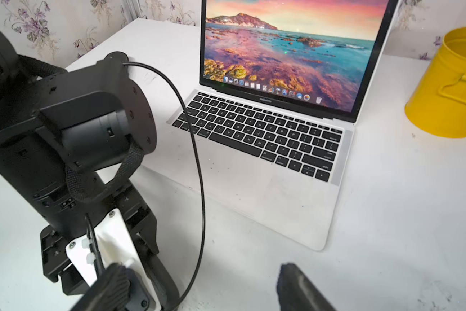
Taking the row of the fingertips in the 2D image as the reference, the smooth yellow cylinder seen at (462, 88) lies above it.
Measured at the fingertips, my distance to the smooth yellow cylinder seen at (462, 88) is 41.2 centimeters.
